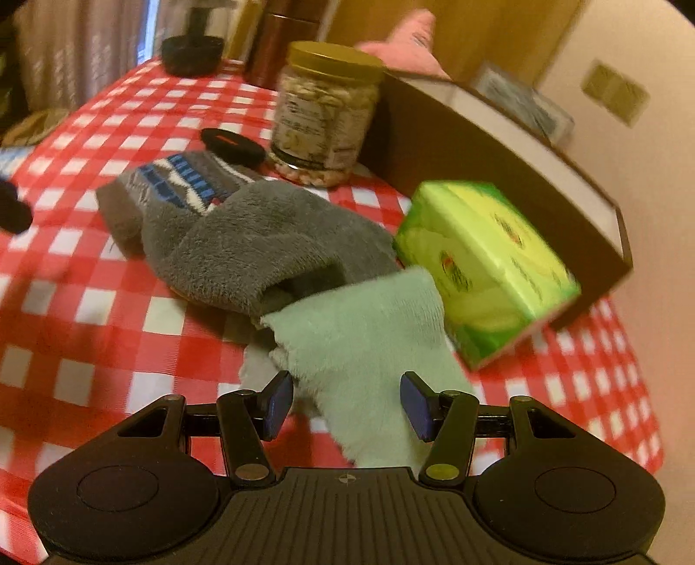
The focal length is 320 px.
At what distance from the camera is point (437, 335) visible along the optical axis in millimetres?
182

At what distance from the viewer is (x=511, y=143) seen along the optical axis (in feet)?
1.413

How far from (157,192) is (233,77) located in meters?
0.396

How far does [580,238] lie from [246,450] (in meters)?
0.306

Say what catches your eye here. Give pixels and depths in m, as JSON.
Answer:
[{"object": "brown box", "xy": [499, 161], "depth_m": 0.260}]

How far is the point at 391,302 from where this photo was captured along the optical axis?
0.585ft

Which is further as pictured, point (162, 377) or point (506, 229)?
point (506, 229)

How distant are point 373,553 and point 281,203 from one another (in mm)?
236

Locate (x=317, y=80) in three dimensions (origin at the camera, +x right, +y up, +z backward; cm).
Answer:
(-2.5, 19.1, -23.5)

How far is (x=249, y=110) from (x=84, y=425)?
16.48 inches

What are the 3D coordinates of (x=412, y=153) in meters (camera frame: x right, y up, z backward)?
(0.070, 0.158, -0.320)

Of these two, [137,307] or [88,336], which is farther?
[137,307]

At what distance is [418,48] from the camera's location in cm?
44.3

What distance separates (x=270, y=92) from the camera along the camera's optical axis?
0.446 m

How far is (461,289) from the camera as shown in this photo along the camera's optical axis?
0.223 metres

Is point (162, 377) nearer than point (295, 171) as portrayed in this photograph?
Yes

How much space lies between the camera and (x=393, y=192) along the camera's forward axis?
0.353 m

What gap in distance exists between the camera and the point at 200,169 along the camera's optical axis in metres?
0.246
